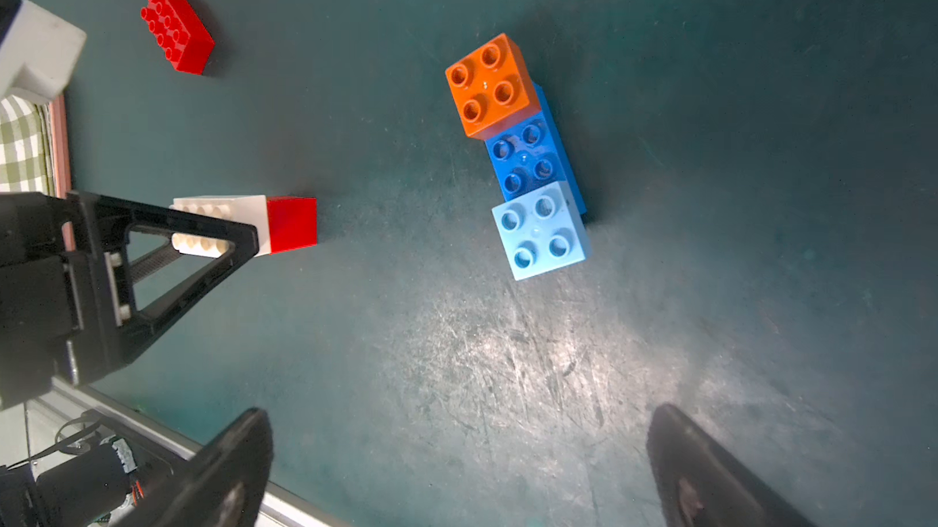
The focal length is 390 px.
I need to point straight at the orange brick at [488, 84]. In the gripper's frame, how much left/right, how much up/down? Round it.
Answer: The alignment correction needed for the orange brick at [488, 84] in the gripper frame is 2 cm right and 6 cm up.
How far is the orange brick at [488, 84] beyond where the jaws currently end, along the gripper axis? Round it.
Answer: About 11 cm.
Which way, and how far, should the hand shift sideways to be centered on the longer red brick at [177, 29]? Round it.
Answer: Approximately 22 cm left.
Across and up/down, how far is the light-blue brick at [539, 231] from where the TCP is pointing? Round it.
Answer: Needs 4 cm right and 1 cm up to point at the light-blue brick at [539, 231].
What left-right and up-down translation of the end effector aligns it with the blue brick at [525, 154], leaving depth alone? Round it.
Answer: 4 cm right and 3 cm up, then it's aligned.
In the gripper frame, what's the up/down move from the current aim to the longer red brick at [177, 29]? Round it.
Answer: I'd say 7 cm up.
